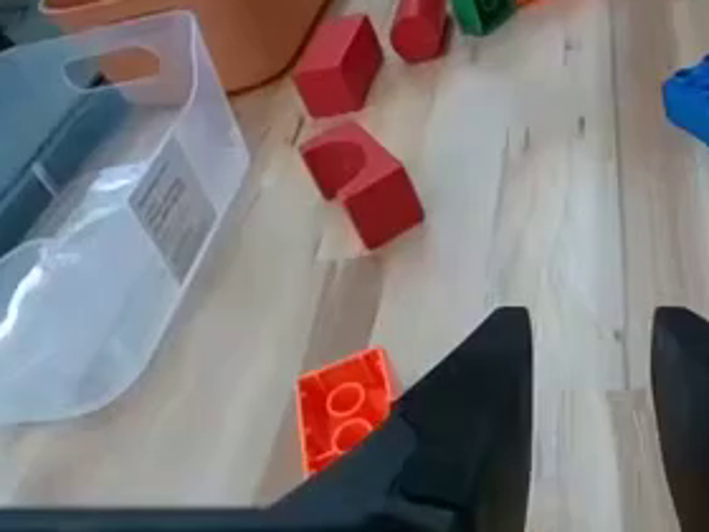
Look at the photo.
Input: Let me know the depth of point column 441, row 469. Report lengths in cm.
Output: The distance from the camera to point column 441, row 469 is 6.5 centimeters.
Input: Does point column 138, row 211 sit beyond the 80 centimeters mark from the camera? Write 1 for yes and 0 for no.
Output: 0
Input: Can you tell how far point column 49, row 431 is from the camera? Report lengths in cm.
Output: Point column 49, row 431 appears at a camera distance of 35.4 centimeters.
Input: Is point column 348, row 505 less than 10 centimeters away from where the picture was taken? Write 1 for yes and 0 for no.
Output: 1
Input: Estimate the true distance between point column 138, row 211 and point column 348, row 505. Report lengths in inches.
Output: Measured in 3D, the distance from point column 138, row 211 to point column 348, row 505 is 12.3 inches.
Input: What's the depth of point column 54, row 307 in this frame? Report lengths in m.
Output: Seen from the camera, point column 54, row 307 lies at a depth of 0.336 meters.
